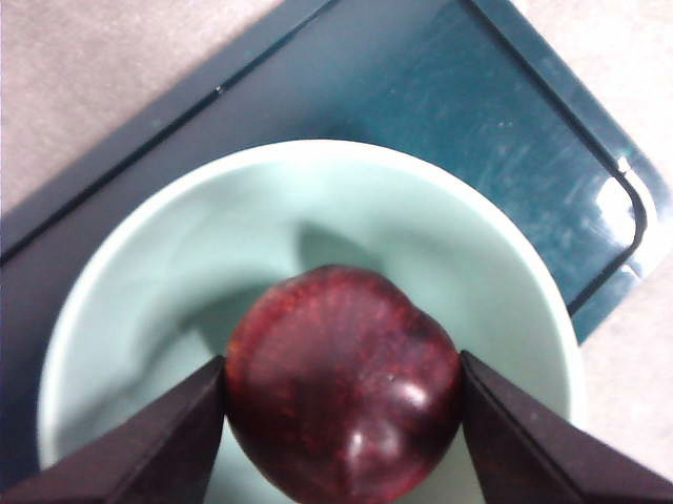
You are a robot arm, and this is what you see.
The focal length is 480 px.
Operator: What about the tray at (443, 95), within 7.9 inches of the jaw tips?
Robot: Yes
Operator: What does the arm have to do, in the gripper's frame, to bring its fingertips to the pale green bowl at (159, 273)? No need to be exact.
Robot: Left: 2 inches, then up: 1 inch, then forward: 0 inches
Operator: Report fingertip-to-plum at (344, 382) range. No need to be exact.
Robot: About 1 inch
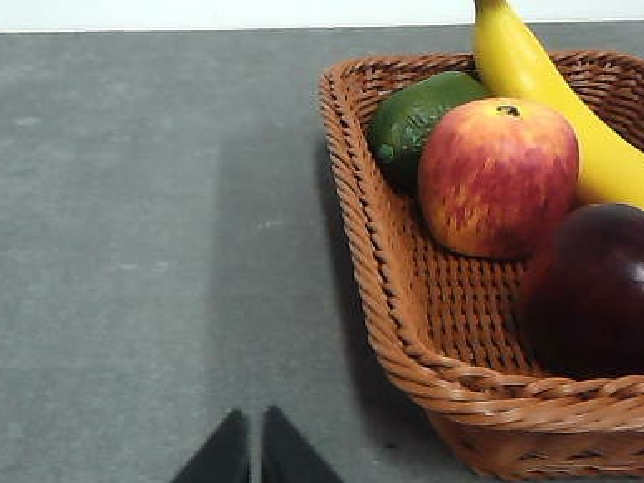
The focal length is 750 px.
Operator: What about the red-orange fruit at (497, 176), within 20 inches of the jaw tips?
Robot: Yes
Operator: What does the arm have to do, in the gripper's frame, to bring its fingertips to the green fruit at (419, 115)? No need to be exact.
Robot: Right: 3 inches, then up: 0 inches, then forward: 11 inches
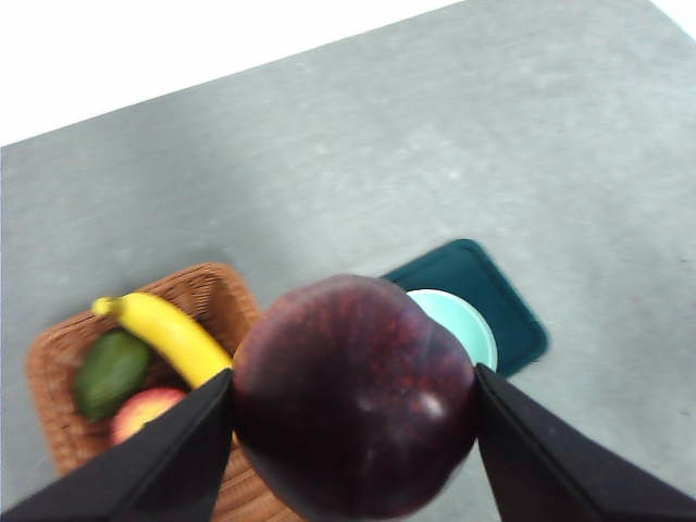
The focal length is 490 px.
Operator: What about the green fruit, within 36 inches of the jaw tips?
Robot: Yes
